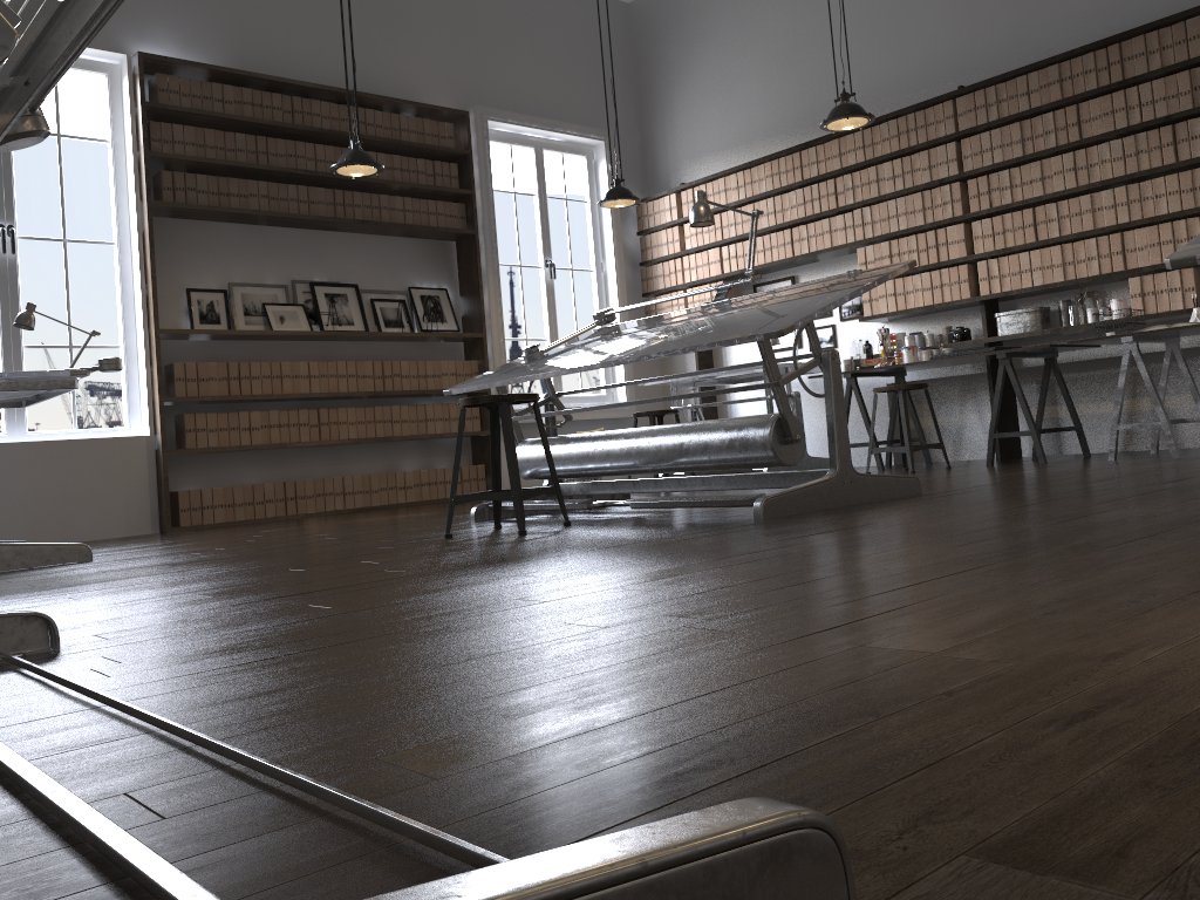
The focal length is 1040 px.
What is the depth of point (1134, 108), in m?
6.00
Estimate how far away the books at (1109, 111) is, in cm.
614.2
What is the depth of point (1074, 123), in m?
6.26
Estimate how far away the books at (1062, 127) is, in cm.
635.5
